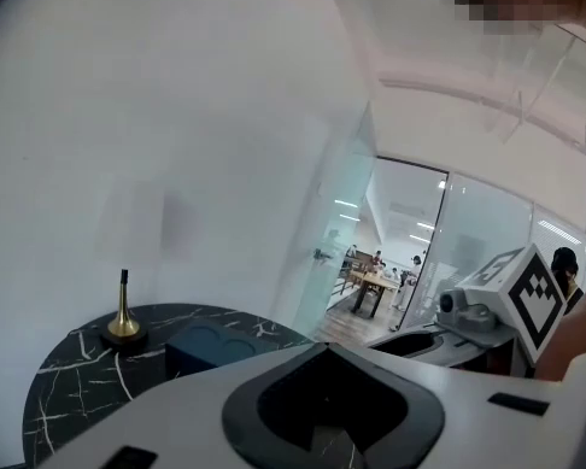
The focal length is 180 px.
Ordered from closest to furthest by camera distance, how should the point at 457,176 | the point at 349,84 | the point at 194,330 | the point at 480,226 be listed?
the point at 194,330 → the point at 349,84 → the point at 480,226 → the point at 457,176

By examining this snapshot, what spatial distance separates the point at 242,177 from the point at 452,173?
2.045 m

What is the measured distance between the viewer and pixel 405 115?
1.729 m

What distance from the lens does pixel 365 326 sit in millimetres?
2495

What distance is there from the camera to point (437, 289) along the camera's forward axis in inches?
56.84

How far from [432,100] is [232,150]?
2.462m

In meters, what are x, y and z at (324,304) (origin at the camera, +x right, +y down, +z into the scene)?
(0.335, 0.763, 1.859)

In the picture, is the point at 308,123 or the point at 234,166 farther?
the point at 308,123

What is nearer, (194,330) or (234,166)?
(194,330)

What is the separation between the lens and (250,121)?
26.14 inches

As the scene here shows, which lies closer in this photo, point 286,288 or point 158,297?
point 158,297

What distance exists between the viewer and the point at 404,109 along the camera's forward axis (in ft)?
5.703

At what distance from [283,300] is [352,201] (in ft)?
3.648

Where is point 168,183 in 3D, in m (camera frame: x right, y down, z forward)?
(-0.379, -0.156, 0.510)

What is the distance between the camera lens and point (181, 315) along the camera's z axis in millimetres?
542

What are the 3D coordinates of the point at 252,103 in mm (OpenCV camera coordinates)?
(-169, -507, 638)

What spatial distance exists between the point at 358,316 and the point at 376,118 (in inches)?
119.07

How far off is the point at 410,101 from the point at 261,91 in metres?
2.153

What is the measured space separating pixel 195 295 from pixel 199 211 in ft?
1.080

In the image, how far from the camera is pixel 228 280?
801 mm

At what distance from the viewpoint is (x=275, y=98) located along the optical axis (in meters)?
0.708

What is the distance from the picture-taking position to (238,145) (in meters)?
0.665

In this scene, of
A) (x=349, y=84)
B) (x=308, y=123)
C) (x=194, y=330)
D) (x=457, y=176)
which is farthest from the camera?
(x=457, y=176)
